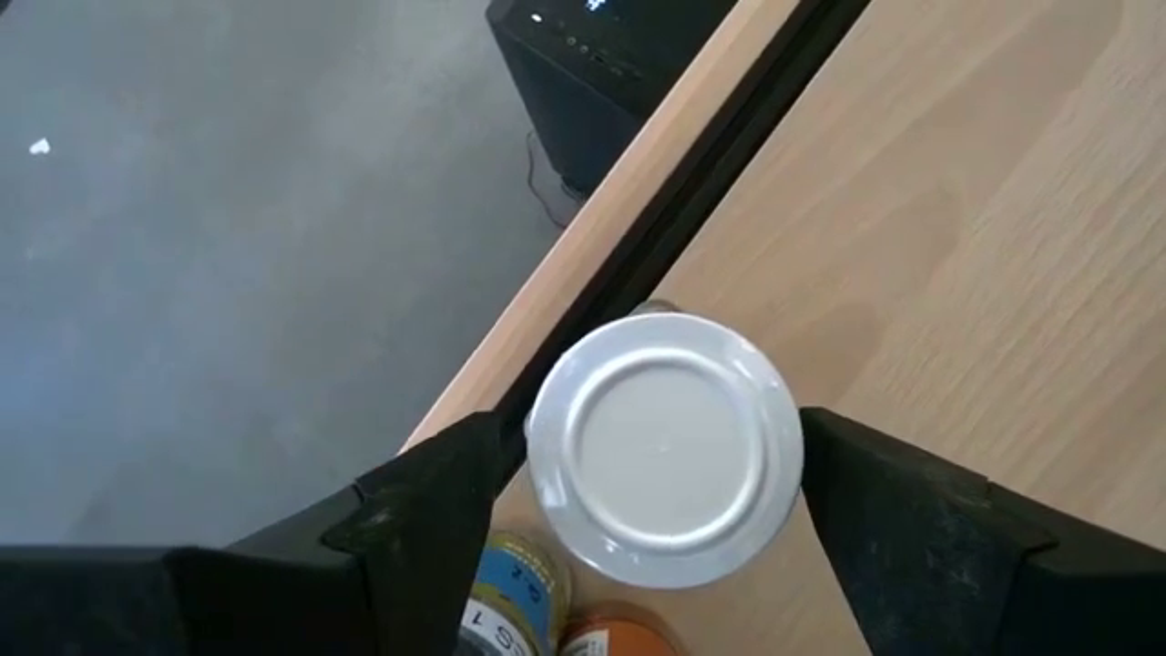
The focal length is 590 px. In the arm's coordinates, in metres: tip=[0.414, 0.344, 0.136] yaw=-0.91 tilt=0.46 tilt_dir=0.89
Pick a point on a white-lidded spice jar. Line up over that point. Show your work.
White-lidded spice jar: pixel (665, 449)
Going straight down, the gripper lands at: (641, 435)
Gap right in the image ≈ 0.004 m
Gap up in the image ≈ -0.001 m
Image right, in the arm's axes = (cos(yaw), sin(yaw)) = (cos(-0.91), sin(-0.91)) = (0.614, -0.790)
Image up, in the arm's axes = (-sin(yaw), cos(yaw)) = (0.790, 0.614)
Move = gap right × image right + gap up × image up = 0.004 × (0.614, -0.790) + (-0.001) × (0.790, 0.614) = (0.002, -0.004) m
New position = tip + move = (0.414, 0.344) + (0.002, -0.004) = (0.416, 0.340) m
Length of the move = √(0.002² + (-0.004)²) = 0.004 m
Lined up before moving (within 0.02 m)? 0.004 < 0.02, so yes
